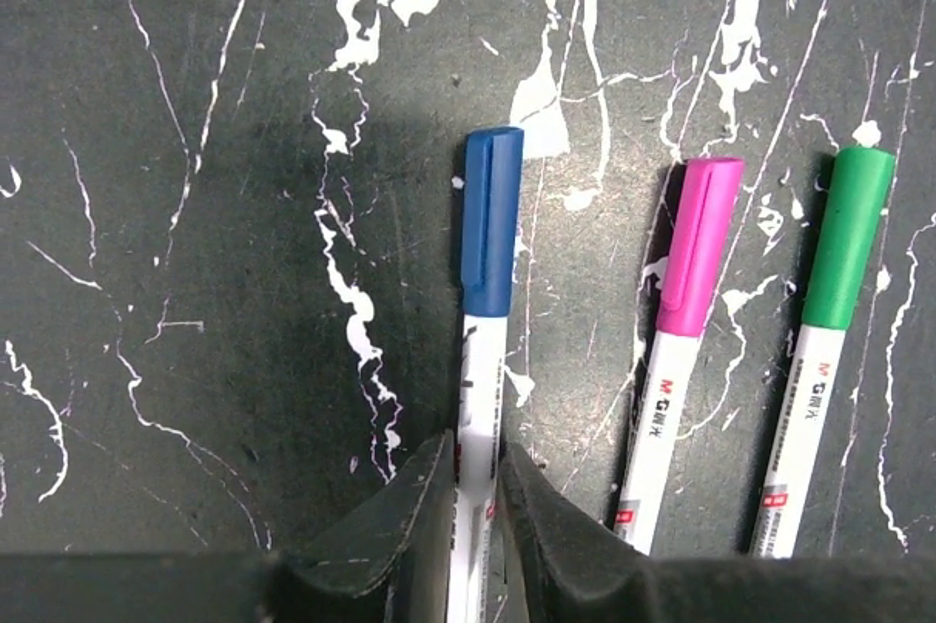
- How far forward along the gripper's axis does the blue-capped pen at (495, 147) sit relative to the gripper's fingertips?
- 0.035 meters
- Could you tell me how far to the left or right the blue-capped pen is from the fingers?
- 0.004 meters right
